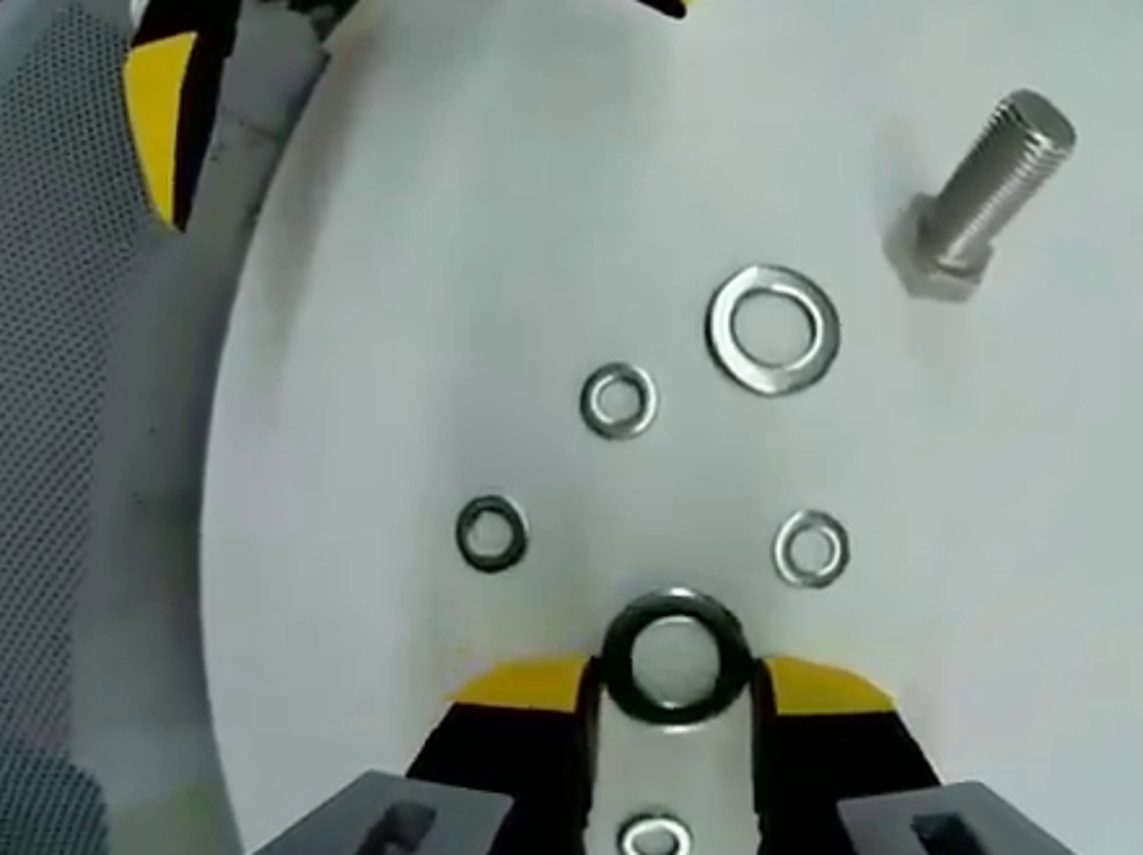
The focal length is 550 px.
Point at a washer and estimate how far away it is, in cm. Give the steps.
Position in the image: (773, 382)
Opposite edges: (725, 283), (818, 376)
Span in pixels = √((818 - 725)² + (376 - 283)²) = 132 px
Actual span ≈ 3.6 cm
Depth = focal length × actual span / span in pixels = 550 × 3.6 / 132 = 15.0 cm
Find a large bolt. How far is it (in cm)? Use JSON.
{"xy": [939, 242], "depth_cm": 12.8}
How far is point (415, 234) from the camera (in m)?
0.15
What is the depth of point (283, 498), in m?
0.14
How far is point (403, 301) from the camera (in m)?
0.15
